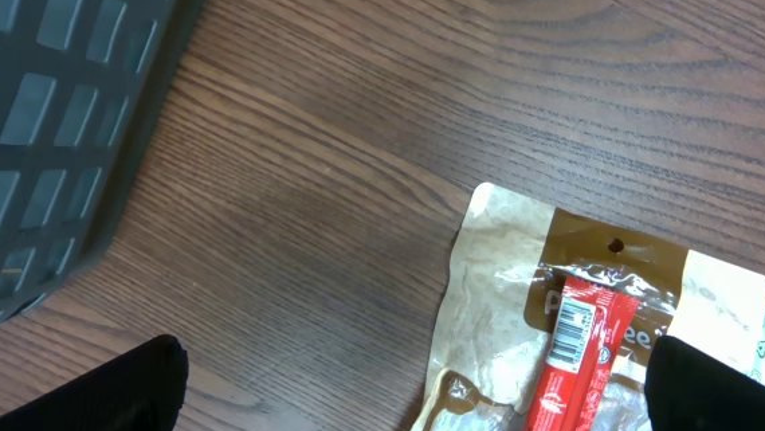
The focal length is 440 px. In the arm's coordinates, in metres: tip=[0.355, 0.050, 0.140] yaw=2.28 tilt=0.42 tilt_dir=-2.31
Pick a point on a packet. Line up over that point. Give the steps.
Packet: pixel (529, 245)
Spot straight below the gripper: (421, 257)
Gap right in the picture ≈ 0.058 m
Gap up in the picture ≈ 0.008 m
Picture right, in the arm's axes = (cos(yaw), sin(yaw)) = (cos(2.28), sin(2.28)) = (-0.651, 0.759)
Picture up, in the arm's axes = (-sin(yaw), cos(yaw)) = (-0.759, -0.651)
Move = gap right * picture right + gap up * picture up = 0.058 * (-0.651, 0.759) + 0.008 * (-0.759, -0.651) = (-0.044, 0.039) m
New position = tip + move = (0.355, 0.050) + (-0.044, 0.039) = (0.311, 0.089) m
Length of the move = sqrt((-0.044)^2 + 0.039^2) = 0.059 m
Lined up before the move (within 0.02 m)? 0.059 >= 0.02, so no
